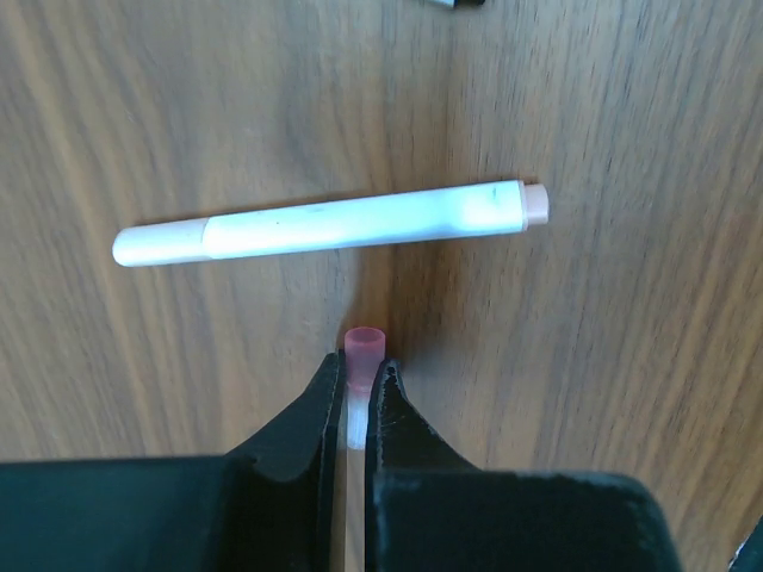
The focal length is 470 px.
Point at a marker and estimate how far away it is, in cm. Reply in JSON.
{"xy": [504, 207], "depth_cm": 11.4}
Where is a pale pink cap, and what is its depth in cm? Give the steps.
Location: (364, 342)
Endpoints: (364, 327), (364, 392)
Apparent size = 392 - 327 = 65 px
Physical size ≈ 2.0 cm
Distance = focal length * physical size / apparent size = 470 * 2.0 / 65 = 14.5 cm
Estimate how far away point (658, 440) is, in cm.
15.1
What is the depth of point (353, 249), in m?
0.135
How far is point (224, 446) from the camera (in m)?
0.182
